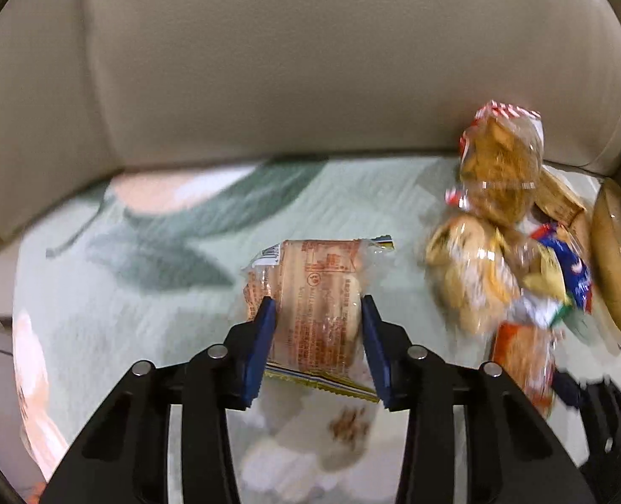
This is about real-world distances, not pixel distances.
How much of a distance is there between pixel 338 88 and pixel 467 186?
11.2cm

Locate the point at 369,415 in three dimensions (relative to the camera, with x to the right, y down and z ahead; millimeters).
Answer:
(37, 107, 142)

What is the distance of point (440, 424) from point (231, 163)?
20.4 centimetres

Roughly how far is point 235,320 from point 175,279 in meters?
0.050

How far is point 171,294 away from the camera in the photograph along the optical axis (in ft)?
0.513

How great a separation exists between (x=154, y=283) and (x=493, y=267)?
23.4 cm

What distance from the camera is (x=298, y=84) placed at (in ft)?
0.439

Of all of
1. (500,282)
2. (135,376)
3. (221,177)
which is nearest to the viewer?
(135,376)

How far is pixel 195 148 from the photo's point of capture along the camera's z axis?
0.168 metres

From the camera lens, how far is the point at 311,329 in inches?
4.45

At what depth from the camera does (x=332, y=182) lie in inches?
7.64

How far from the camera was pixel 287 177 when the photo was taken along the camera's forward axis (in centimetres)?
19.1

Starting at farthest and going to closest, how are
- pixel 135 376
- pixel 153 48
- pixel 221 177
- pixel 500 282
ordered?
pixel 221 177 > pixel 500 282 > pixel 153 48 > pixel 135 376

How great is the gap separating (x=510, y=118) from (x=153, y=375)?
23.9 centimetres

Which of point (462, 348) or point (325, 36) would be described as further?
point (462, 348)

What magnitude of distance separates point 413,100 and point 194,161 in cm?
17.1

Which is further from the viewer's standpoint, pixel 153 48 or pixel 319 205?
pixel 319 205

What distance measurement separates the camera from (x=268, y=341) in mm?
98

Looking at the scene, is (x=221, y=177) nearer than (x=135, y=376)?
No

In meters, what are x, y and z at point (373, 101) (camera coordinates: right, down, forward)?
(0.042, -0.101, 0.150)

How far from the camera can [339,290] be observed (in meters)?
0.118

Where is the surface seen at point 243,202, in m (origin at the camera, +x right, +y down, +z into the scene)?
(-0.049, -0.035, 0.182)

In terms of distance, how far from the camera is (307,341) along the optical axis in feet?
0.365
